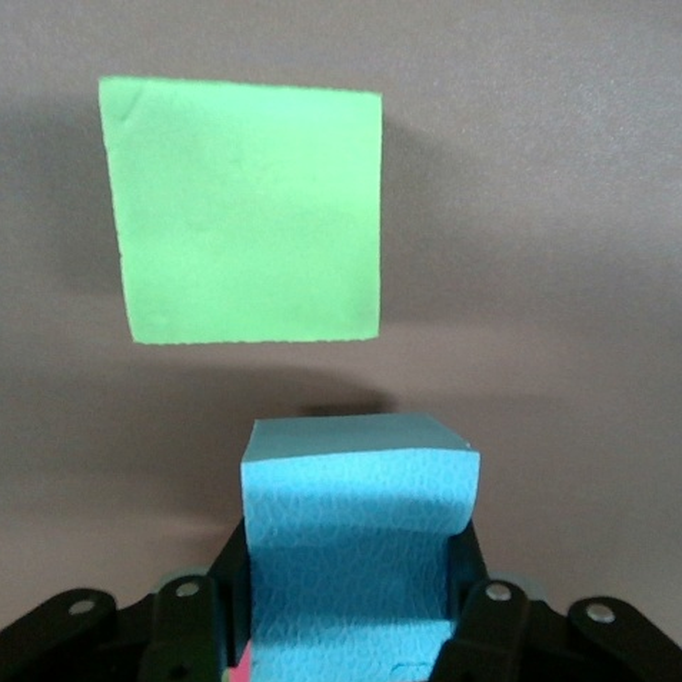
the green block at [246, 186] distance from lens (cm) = 12
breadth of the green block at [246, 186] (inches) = 2
